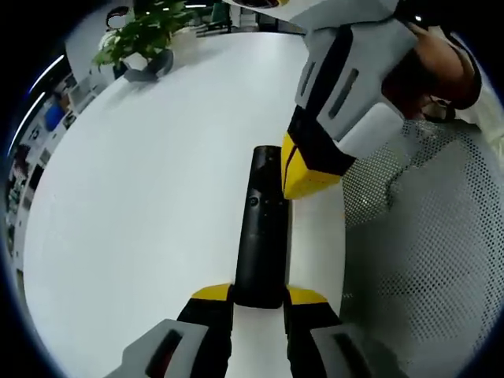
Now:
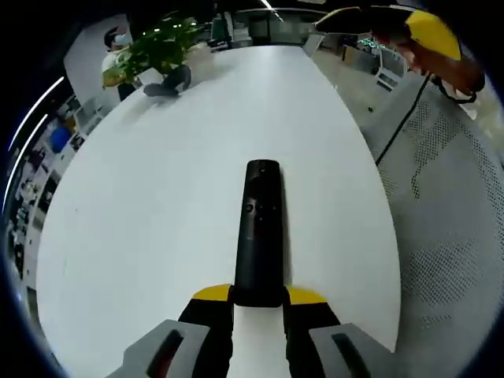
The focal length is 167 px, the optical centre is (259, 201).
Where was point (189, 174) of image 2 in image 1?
[139, 165]
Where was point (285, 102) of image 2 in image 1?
[253, 90]
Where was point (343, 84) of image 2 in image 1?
hidden
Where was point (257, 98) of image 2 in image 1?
[227, 84]
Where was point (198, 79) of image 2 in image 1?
[180, 63]
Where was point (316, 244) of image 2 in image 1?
[236, 254]
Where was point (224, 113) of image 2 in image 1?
[188, 101]
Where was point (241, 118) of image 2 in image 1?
[201, 106]
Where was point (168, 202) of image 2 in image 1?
[118, 192]
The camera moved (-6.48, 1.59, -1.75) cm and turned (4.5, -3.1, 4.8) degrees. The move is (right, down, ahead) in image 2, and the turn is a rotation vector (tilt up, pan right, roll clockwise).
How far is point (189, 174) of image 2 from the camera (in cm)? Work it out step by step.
In image 1: (139, 165)
Lens distortion: too large to triangulate
Estimated depth ≈ 21.5 cm
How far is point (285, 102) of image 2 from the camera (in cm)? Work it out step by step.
In image 1: (253, 90)
Lens distortion: too large to triangulate
Estimated depth ≈ 29.2 cm
